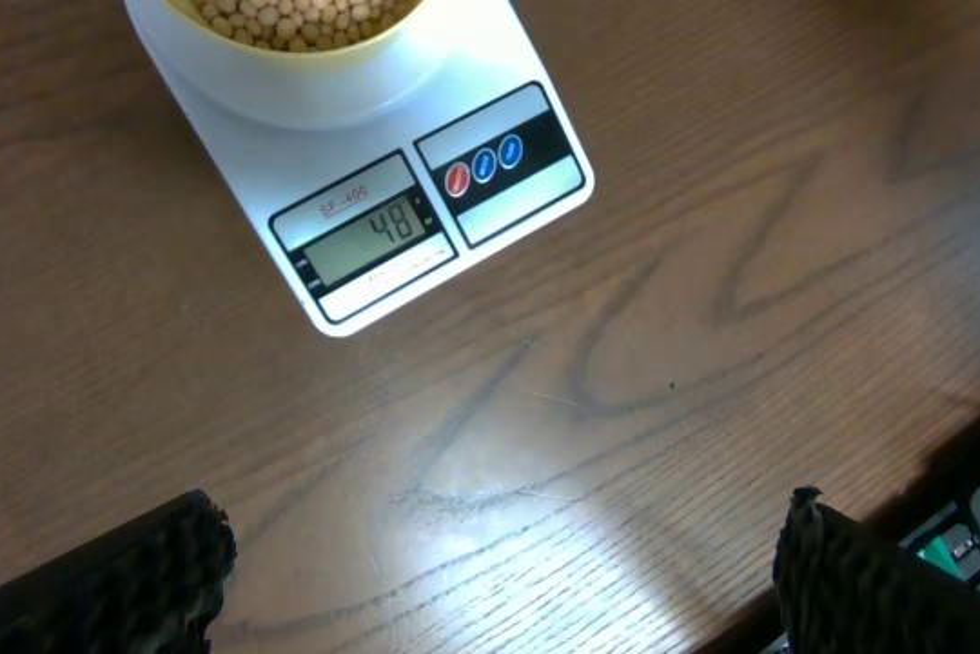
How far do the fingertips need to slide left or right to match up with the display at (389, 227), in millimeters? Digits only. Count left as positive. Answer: 55
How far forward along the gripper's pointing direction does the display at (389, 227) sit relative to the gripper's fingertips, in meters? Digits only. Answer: 0.19
